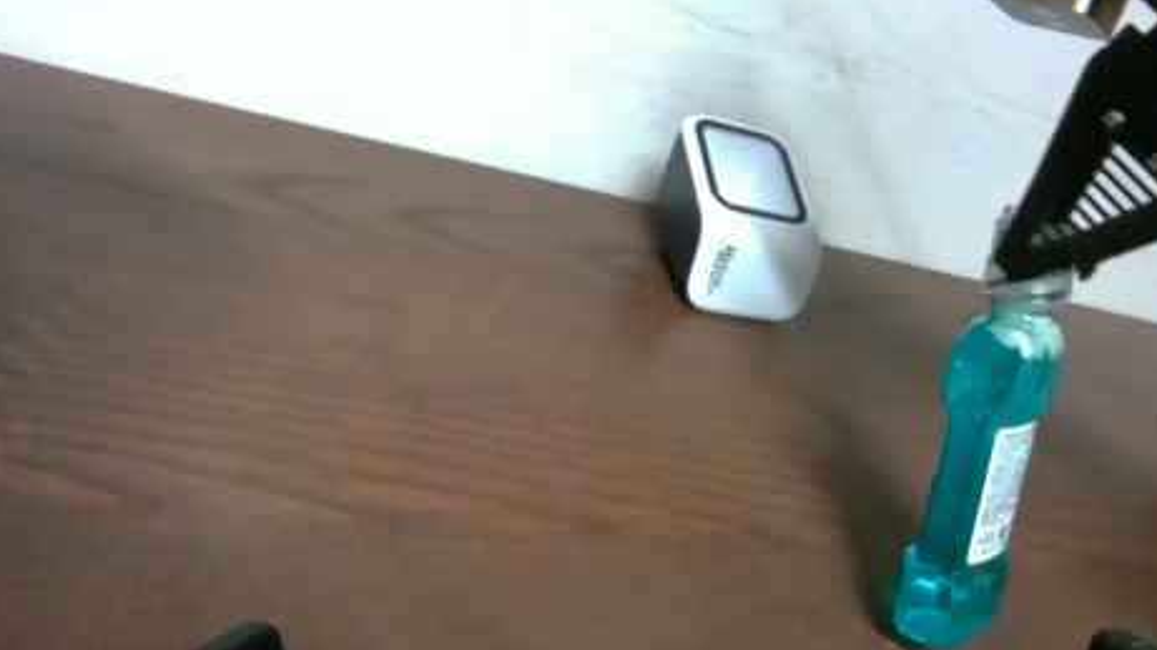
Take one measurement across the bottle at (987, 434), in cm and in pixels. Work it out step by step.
True size: about 15.2 cm
Opposite edges: (934, 648), (1026, 282)
Size in the image = sqrt((1026 - 934)^2 + (648 - 282)^2) = 377 px
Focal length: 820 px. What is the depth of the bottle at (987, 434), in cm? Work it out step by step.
Distance from the camera = focal length * true size / size in the image = 820 * 15.2 / 377 = 33.1 cm
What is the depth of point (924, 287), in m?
0.683
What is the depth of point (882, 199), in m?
0.661
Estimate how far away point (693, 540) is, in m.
0.350
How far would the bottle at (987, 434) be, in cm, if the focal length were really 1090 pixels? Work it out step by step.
Distance from the camera = focal length * true size / size in the image = 1090 * 15.2 / 377 = 43.9 cm
